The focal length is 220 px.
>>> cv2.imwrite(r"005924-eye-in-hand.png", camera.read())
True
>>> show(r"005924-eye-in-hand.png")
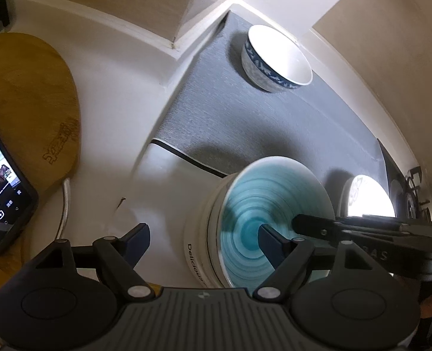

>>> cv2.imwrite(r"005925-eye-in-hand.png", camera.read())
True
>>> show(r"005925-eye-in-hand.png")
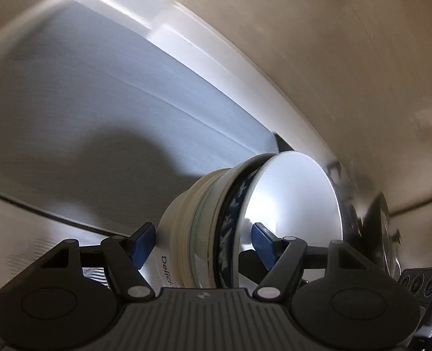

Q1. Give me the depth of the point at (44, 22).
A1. 0.169 meters.

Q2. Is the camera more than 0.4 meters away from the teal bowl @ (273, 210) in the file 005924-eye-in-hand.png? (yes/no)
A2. No.

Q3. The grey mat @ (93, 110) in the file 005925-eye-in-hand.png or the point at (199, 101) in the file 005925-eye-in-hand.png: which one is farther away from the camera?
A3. The point at (199, 101) in the file 005925-eye-in-hand.png.

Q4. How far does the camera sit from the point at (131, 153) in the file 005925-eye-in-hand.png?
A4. 0.257 meters.

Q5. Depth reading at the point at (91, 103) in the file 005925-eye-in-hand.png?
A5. 0.235 meters.

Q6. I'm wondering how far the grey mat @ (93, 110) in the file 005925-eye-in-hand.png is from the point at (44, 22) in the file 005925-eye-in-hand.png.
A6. 0.151 meters.

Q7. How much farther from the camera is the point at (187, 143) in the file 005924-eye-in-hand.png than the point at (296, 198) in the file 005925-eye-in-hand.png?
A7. 0.050 meters.

